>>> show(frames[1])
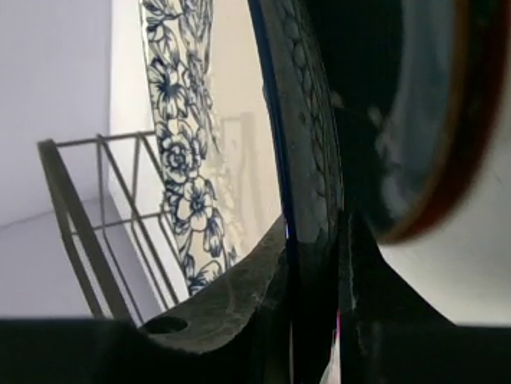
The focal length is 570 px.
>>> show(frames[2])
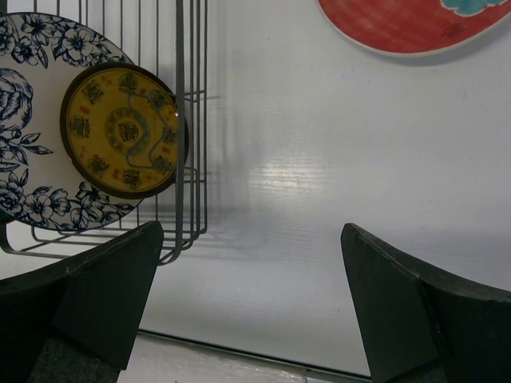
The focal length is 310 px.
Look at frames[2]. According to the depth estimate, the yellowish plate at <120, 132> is 34.1cm from the camera.
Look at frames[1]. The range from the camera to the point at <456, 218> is 21.1cm.
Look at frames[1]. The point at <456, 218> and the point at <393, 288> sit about 13.4cm from each other.
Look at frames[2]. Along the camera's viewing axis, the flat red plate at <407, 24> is 30.8cm out.
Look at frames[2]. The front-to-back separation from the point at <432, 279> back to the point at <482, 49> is 22.2cm.
